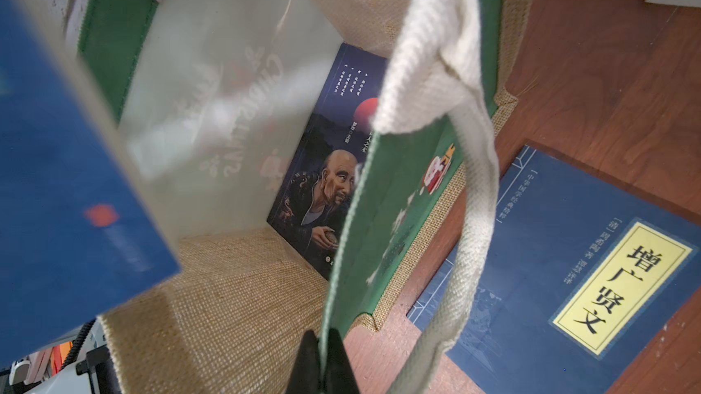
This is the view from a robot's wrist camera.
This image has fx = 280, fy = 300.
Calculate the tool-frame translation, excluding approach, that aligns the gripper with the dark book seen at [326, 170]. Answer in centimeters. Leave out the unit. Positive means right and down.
[-0.5, 3.0]
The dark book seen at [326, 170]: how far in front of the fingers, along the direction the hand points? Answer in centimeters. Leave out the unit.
22.7
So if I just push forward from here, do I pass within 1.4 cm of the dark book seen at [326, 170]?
No.
